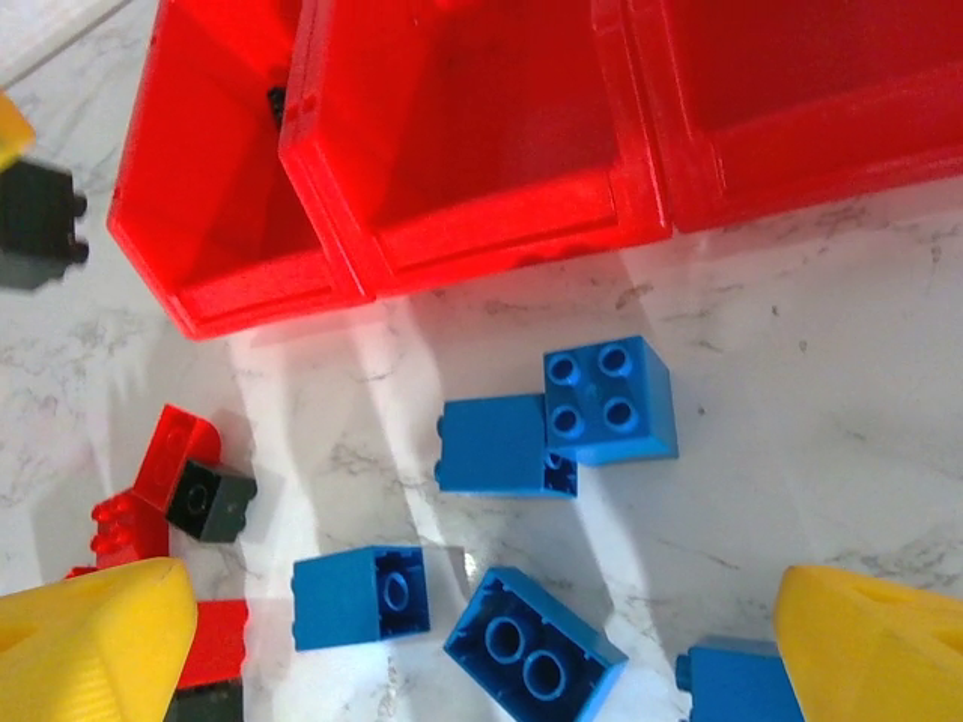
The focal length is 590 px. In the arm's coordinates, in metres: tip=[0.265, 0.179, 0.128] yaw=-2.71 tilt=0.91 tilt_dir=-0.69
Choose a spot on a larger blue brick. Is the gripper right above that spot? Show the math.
Larger blue brick: at (610, 412)
Going straight down, the gripper lands at: (665, 591)
Error right in the picture ≈ 0.000 m
Error up in the picture ≈ 0.047 m
Picture right, in the arm's axes = (cos(yaw), sin(yaw)) = (cos(-2.71), sin(-2.71)) = (-0.908, -0.418)
Picture up, in the arm's axes = (-sin(yaw), cos(yaw)) = (0.418, -0.908)
Move = error right × picture right + error up × picture up = 0.000 × (-0.908, -0.418) + 0.047 × (0.418, -0.908) = (0.020, -0.043) m
Target = tip + move = (0.265, 0.179) + (0.020, -0.043) = (0.285, 0.136) m
Distance to move = √(0.020² + (-0.043)²) = 0.047 m
Lined up (within 0.02 m)? 0.047 ≥ 0.02, so no
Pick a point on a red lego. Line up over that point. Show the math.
Red lego: at (215, 658)
Going straight down, the gripper lands at: (665, 591)
Error right in the picture ≈ -0.182 m
Error up in the picture ≈ -0.027 m
Picture right, in the arm's axes = (cos(yaw), sin(yaw)) = (cos(-2.71), sin(-2.71)) = (-0.908, -0.418)
Picture up, in the arm's axes = (-sin(yaw), cos(yaw)) = (0.418, -0.908)
Move = error right × picture right + error up × picture up = -0.182 × (-0.908, -0.418) + (-0.027) × (0.418, -0.908) = (0.154, 0.101) m
Target = tip + move = (0.265, 0.179) + (0.154, 0.101) = (0.419, 0.280) m
Distance to move = √(0.154² + 0.101²) = 0.184 m
Lined up before moving (within 0.02 m)? 0.184 ≥ 0.02, so no
